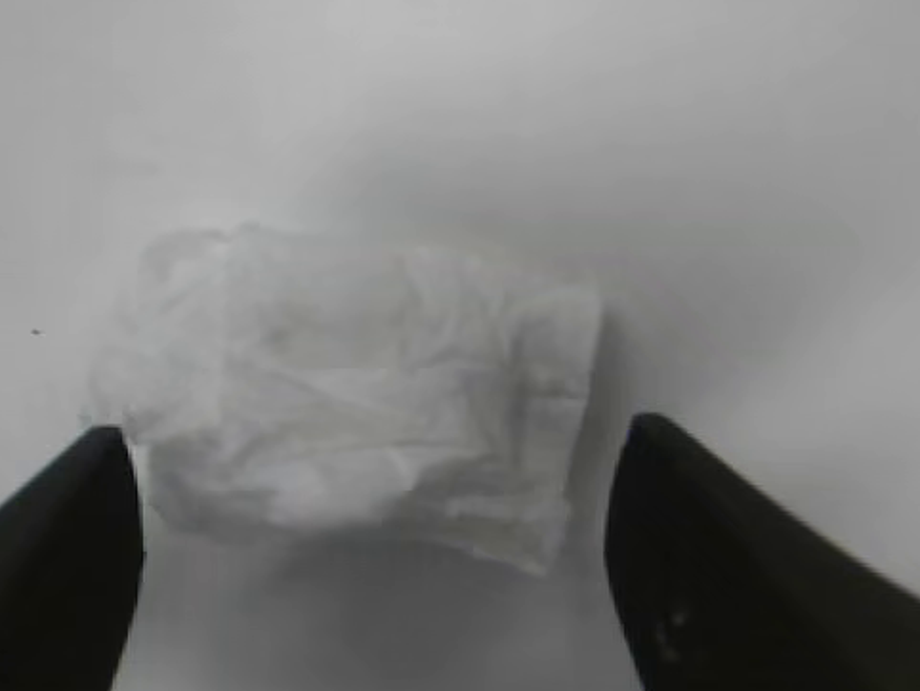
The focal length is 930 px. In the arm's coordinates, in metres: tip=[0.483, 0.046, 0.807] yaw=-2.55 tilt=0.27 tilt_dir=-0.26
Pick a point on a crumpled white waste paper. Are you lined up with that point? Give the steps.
Crumpled white waste paper: pixel (355, 384)
Where the gripper would land: (384, 479)
Error right in the picture ≈ -0.005 m
Error up in the picture ≈ 0.012 m
Picture right, in the arm's axes = (cos(yaw), sin(yaw)) = (cos(-2.55), sin(-2.55)) = (-0.830, -0.558)
Picture up, in the arm's axes = (-sin(yaw), cos(yaw)) = (0.558, -0.830)
Move = error right × picture right + error up × picture up = -0.005 × (-0.830, -0.558) + 0.012 × (0.558, -0.830) = (0.011, -0.007) m
Goal = tip + move = (0.483, 0.046) + (0.011, -0.007) = (0.494, 0.039) m
Distance to move = √(0.011² + (-0.007)²) = 0.013 m
Lined up (within 0.02 m)? 0.013 < 0.02, so yes
